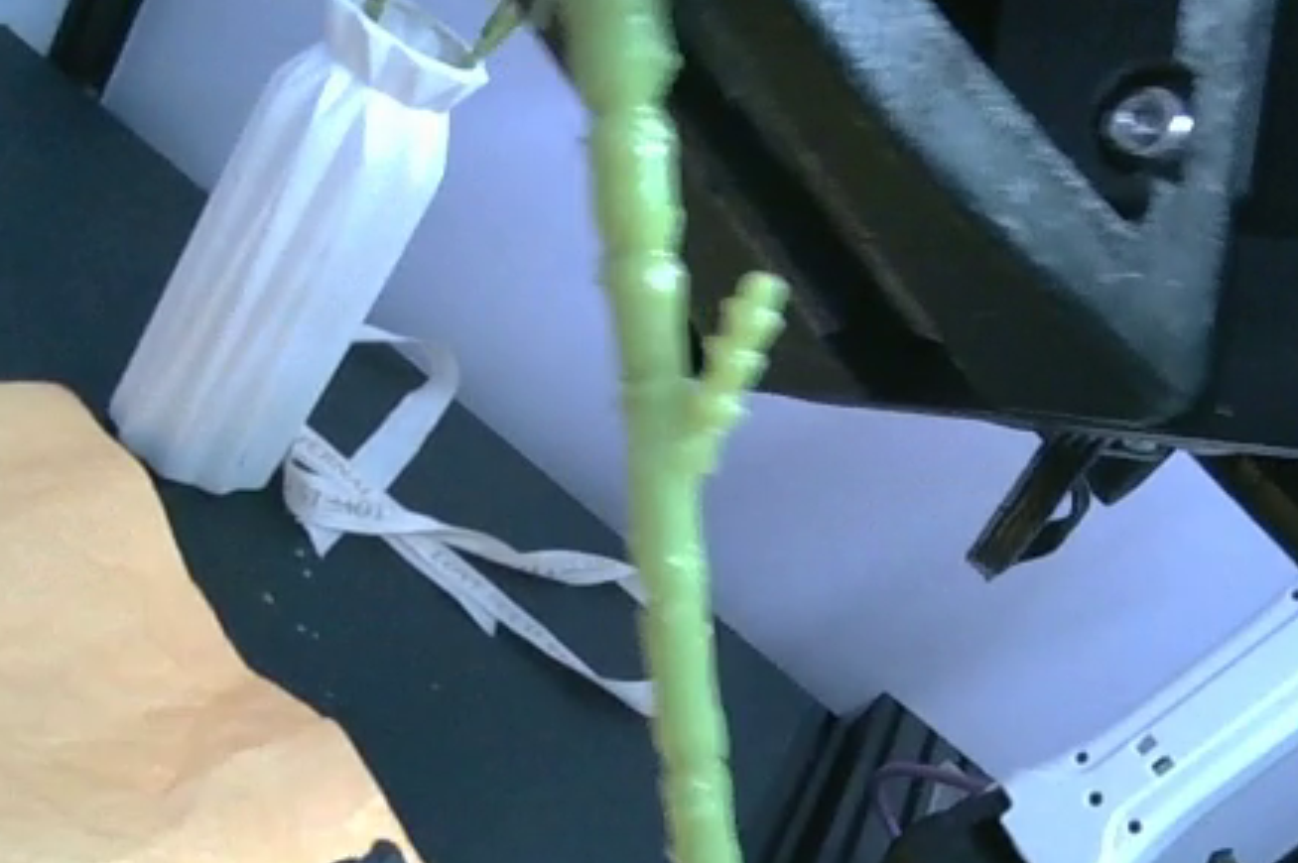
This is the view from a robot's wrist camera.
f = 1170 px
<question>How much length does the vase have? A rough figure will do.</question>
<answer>25 cm</answer>
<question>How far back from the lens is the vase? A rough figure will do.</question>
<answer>48 cm</answer>
